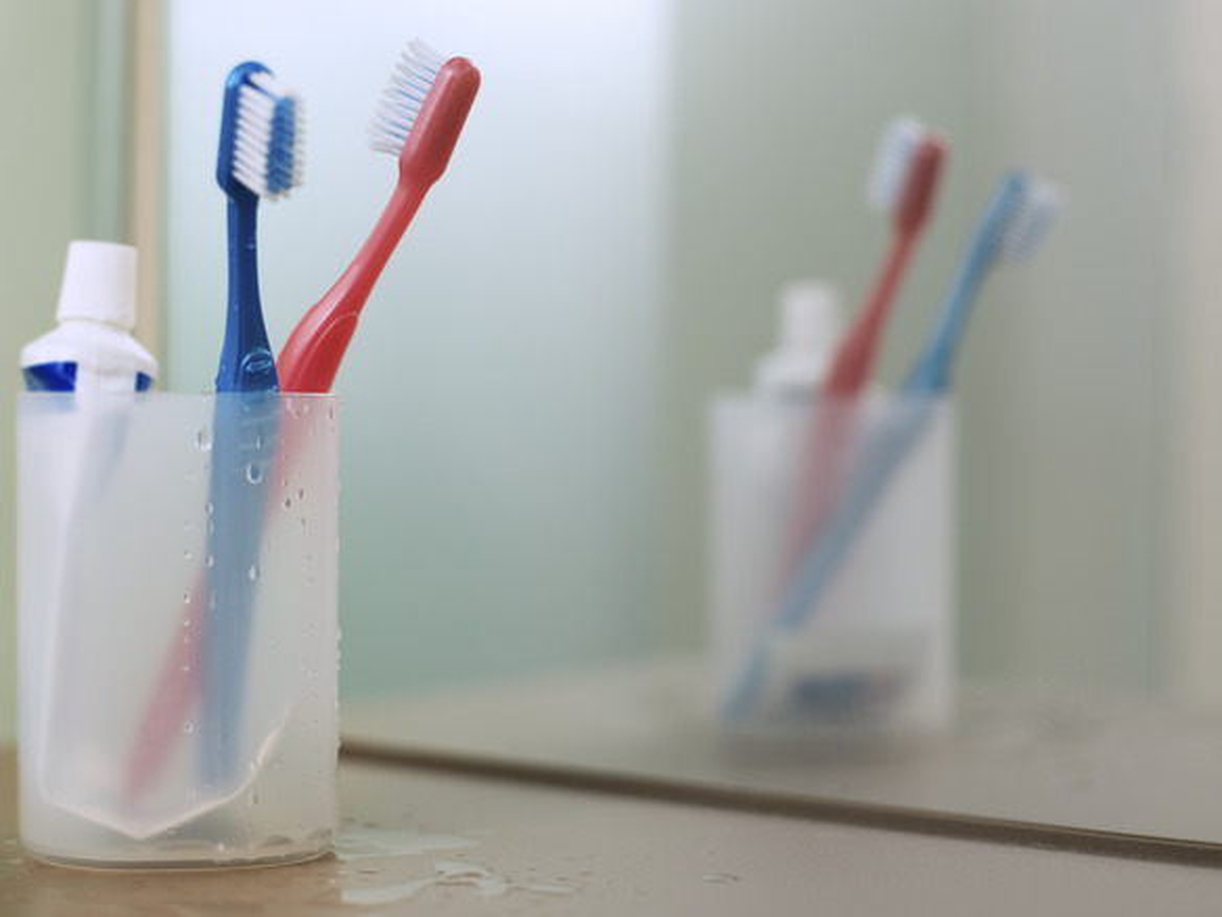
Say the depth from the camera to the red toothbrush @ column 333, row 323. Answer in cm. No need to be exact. 57
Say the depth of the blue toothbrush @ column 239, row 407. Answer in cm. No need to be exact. 56
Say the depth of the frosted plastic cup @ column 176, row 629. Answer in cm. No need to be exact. 55
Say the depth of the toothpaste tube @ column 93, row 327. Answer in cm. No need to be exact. 57
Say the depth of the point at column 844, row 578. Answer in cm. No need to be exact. 79
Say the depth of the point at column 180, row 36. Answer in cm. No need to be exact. 71
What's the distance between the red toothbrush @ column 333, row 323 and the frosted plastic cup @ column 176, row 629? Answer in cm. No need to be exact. 8
